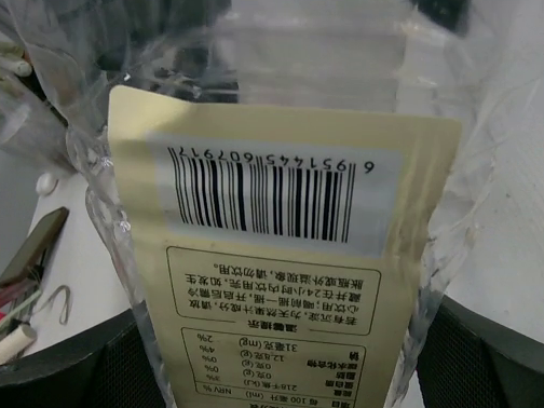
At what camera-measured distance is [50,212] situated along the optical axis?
884 millimetres

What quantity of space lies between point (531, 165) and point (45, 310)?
709 millimetres

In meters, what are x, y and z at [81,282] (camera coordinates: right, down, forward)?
(-0.292, 0.121, 0.665)

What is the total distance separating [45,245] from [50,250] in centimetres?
3.0

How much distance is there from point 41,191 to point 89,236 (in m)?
0.273

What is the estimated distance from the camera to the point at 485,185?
1.105 feet

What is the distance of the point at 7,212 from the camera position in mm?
971

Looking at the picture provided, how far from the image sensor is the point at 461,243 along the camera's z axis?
0.325 meters

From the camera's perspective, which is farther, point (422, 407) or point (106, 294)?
point (106, 294)

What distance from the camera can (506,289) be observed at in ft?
0.948

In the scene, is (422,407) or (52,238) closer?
(422,407)

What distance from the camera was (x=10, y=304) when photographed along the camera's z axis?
0.776 metres

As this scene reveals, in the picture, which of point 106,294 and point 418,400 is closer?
point 418,400

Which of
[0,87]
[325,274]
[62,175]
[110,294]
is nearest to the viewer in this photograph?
[325,274]

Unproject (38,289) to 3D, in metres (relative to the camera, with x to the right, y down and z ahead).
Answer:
(-0.399, 0.147, 0.743)

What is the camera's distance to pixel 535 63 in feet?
1.193

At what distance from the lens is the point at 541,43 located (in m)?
0.371

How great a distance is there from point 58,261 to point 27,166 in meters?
0.371

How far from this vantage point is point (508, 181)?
0.327 meters

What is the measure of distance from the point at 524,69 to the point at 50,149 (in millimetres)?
784

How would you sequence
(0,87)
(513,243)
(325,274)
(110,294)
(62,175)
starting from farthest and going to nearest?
(62,175) → (0,87) → (110,294) → (513,243) → (325,274)

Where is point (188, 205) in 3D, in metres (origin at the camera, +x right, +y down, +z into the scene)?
(-0.016, 0.000, 0.081)

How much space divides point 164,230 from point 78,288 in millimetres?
652
